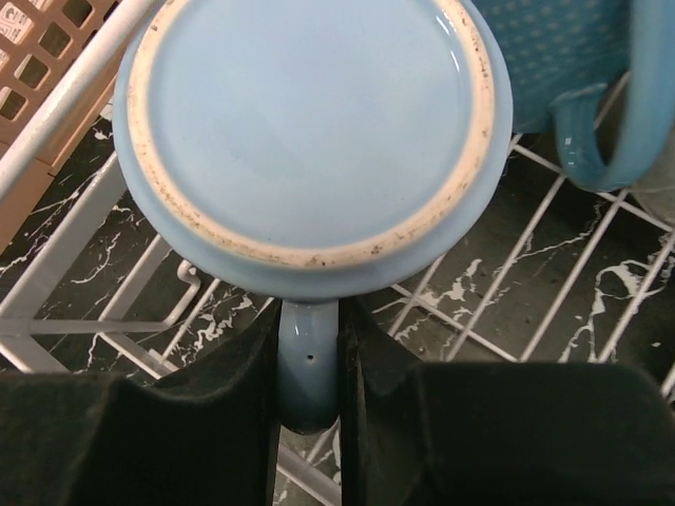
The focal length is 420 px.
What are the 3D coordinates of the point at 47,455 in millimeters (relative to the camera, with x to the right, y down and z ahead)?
(-21, 14, 29)

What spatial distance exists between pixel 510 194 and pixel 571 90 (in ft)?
0.271

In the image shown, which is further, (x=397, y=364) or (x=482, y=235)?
(x=482, y=235)

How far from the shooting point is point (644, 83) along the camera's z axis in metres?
0.116

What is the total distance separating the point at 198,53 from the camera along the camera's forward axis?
102 mm

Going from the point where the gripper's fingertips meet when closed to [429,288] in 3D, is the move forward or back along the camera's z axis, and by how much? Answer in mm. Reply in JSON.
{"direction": "forward", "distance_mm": 76}

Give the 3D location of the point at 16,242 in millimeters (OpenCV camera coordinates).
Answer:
(-198, -9, 252)

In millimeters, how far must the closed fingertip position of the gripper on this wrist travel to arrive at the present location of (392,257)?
61

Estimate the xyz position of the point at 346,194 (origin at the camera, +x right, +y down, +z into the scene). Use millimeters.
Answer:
(2, -14, 95)

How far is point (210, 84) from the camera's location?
0.330 ft

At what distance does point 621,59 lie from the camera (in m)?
0.134

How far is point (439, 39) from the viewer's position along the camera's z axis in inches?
3.99

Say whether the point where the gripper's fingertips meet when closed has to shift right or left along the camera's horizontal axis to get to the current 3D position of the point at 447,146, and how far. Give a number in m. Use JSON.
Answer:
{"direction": "right", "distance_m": 0.034}

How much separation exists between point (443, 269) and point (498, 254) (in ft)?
0.101

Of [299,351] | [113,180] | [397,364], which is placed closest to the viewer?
[397,364]

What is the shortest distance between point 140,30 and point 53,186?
0.660ft

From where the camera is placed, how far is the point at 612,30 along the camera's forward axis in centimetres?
12.4

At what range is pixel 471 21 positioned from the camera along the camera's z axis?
0.102 metres

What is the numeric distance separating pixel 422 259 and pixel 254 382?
0.048 m

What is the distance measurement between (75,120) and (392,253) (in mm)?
246

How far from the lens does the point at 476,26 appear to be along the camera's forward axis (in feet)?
0.341

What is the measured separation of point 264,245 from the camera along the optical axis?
0.093 meters

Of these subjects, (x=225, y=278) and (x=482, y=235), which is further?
(x=482, y=235)

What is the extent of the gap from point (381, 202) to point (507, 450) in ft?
0.231

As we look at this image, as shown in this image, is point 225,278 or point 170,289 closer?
point 225,278

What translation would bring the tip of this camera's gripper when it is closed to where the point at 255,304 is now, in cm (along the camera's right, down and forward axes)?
(-3.8, 1.0, 8.3)

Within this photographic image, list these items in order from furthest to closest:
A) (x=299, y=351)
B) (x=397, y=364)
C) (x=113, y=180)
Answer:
1. (x=113, y=180)
2. (x=299, y=351)
3. (x=397, y=364)
